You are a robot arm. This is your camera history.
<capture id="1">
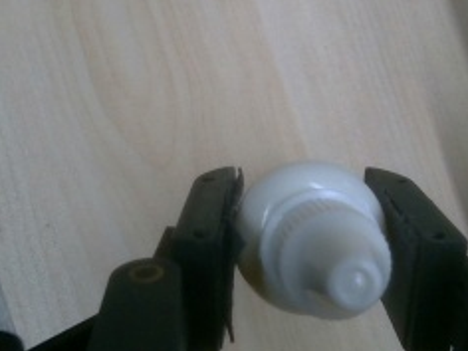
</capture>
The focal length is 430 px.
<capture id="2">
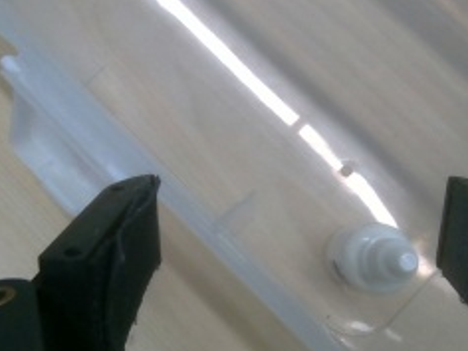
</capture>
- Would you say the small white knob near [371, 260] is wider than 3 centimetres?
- yep
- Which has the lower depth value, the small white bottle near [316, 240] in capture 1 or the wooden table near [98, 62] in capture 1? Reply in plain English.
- Going with the small white bottle.
